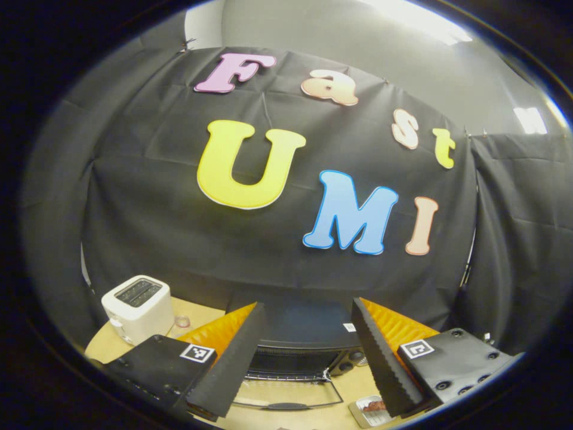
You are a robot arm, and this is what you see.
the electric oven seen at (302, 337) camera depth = 348 mm
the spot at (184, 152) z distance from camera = 579 mm
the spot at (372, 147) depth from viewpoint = 667 mm
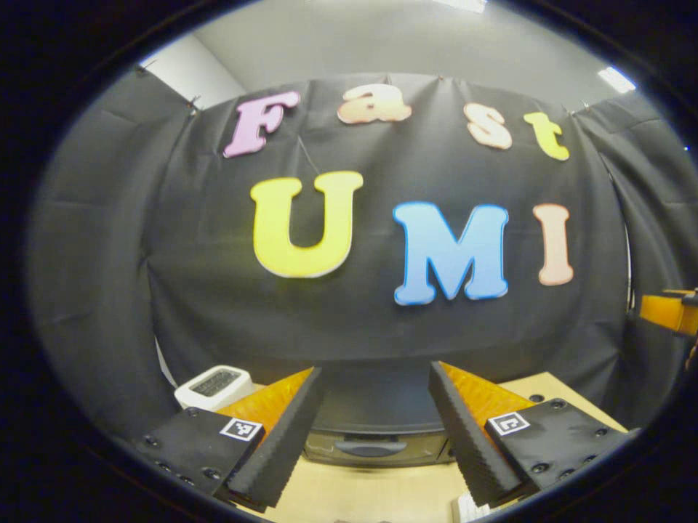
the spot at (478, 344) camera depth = 619 mm
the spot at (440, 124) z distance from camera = 612 mm
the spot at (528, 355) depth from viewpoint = 584 mm
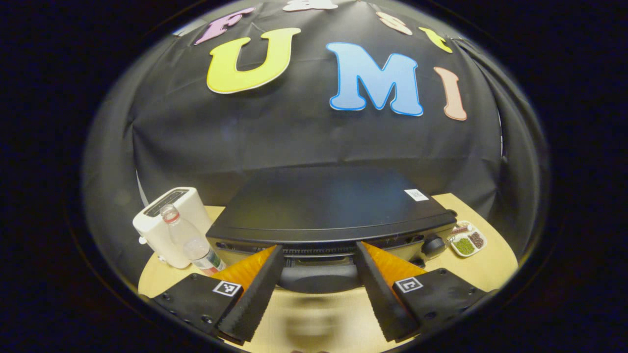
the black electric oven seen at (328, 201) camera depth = 222 mm
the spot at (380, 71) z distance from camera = 355 mm
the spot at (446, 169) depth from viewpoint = 497 mm
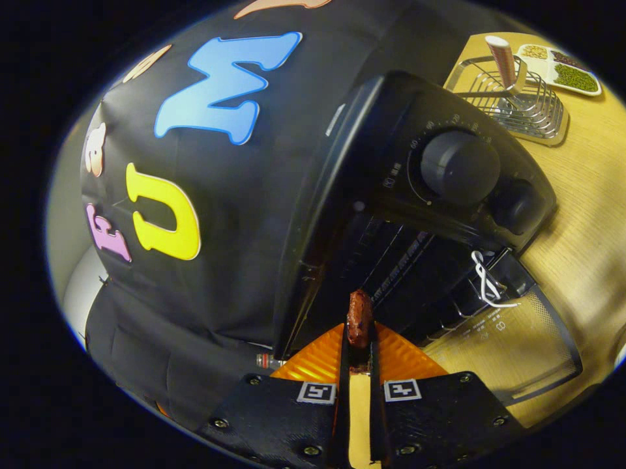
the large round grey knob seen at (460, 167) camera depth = 67 mm
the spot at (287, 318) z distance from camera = 165 mm
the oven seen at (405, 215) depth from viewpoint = 99 mm
